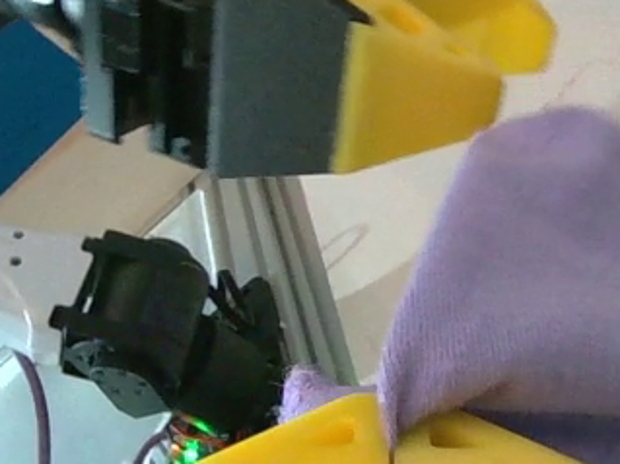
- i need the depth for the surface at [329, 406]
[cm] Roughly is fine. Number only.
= 9
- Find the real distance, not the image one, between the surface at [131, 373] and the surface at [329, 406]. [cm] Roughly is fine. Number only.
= 36
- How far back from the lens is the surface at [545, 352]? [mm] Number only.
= 91
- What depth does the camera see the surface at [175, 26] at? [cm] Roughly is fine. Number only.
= 18
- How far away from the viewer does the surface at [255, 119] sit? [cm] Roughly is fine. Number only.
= 17
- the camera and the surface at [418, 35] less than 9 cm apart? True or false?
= False
